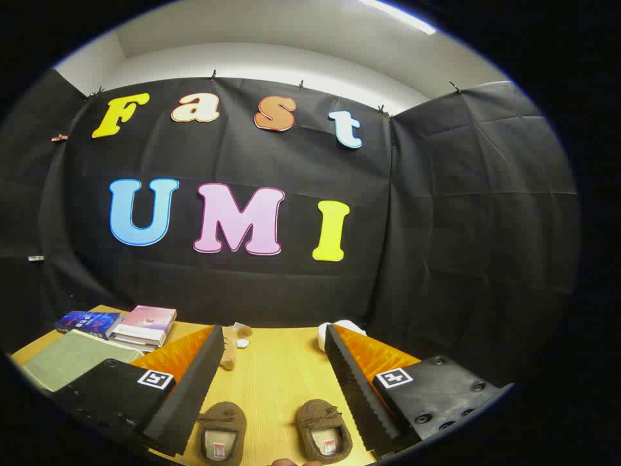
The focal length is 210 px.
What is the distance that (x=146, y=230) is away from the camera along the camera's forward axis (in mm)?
674

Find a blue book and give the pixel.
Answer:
(88, 321)

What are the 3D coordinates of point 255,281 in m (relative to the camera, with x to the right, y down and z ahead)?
(-0.227, 0.231, 0.842)

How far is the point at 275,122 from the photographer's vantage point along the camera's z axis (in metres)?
0.850

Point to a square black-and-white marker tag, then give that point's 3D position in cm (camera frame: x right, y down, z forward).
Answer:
[156,379], at (-5.9, 6.9, 4.7)

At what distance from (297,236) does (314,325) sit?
0.500 metres

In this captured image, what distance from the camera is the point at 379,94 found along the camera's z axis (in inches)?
43.27

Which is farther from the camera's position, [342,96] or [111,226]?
[342,96]

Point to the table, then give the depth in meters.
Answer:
(273,375), 0.443 meters

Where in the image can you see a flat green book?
[72,359]

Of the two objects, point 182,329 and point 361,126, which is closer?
point 182,329

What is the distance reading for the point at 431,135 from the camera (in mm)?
891

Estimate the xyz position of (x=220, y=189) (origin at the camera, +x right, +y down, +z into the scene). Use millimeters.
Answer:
(-354, -206, 782)

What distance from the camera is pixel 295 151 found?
89.3cm

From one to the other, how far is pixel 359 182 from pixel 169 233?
0.909 metres

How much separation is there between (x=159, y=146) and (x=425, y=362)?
3.423ft

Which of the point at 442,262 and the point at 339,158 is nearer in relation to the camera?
the point at 442,262

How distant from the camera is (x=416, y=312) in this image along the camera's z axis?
0.866 meters

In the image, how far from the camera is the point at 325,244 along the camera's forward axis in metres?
0.956

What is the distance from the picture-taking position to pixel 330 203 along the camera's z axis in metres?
0.958

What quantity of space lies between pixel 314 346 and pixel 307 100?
4.165 ft
